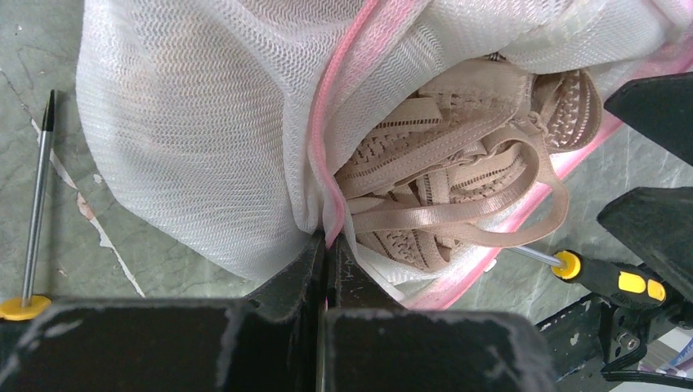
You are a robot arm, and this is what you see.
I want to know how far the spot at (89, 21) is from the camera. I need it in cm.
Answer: Its depth is about 8.0 centimeters.
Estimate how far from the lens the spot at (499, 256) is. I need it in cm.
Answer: 21.5 centimeters or so.
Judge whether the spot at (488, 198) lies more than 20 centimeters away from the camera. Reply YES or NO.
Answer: NO
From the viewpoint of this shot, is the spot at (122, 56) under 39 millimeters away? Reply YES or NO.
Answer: NO
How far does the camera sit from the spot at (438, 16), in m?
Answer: Approximately 0.090 meters.
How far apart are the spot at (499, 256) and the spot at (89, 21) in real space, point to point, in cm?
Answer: Close to 21.8 centimeters.
